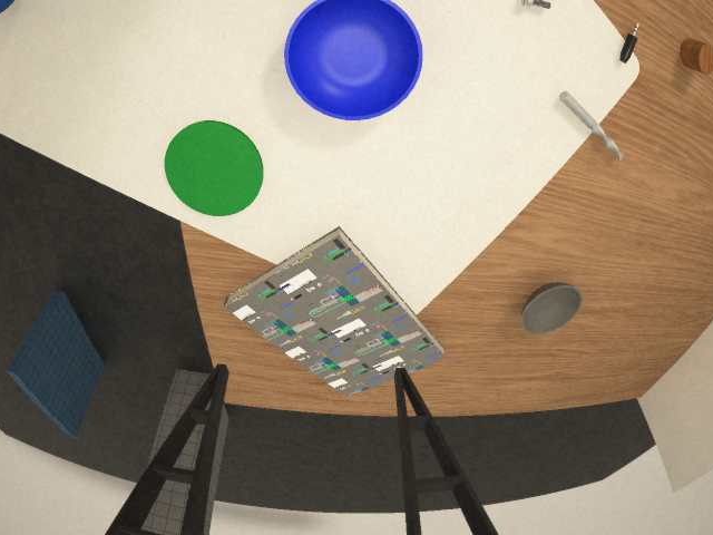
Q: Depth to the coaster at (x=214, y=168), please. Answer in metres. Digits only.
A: 0.289
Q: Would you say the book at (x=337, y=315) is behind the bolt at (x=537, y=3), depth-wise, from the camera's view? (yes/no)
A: yes
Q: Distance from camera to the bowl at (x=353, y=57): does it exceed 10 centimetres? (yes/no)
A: yes
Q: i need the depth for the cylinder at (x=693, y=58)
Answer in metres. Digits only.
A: 0.192
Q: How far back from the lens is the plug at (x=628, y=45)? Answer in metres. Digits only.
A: 0.207
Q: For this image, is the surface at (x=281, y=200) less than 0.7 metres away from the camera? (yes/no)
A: yes
